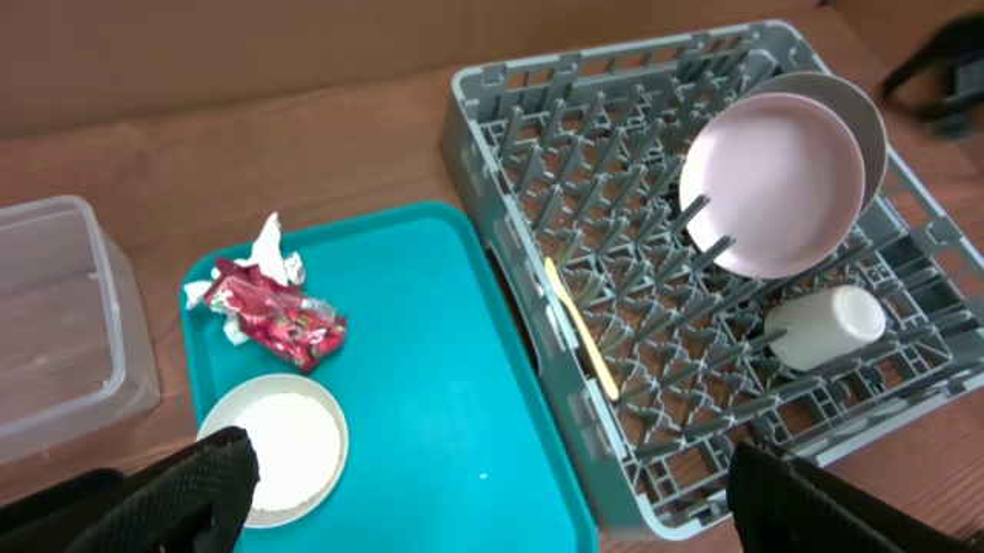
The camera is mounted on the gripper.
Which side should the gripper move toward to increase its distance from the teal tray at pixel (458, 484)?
right
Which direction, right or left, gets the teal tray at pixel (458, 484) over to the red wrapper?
left
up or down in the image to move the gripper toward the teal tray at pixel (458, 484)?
down
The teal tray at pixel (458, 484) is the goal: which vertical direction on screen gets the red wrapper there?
down
